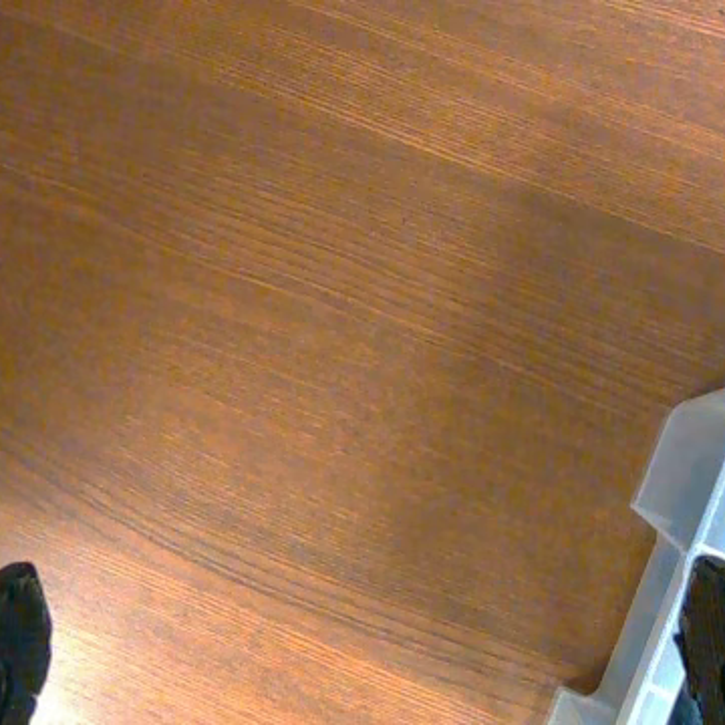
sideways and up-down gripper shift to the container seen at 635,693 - Right: 9.1 cm, then down: 12.7 cm
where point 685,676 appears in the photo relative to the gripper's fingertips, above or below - Below
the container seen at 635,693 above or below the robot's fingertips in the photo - Below
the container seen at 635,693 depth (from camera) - 22.3 cm
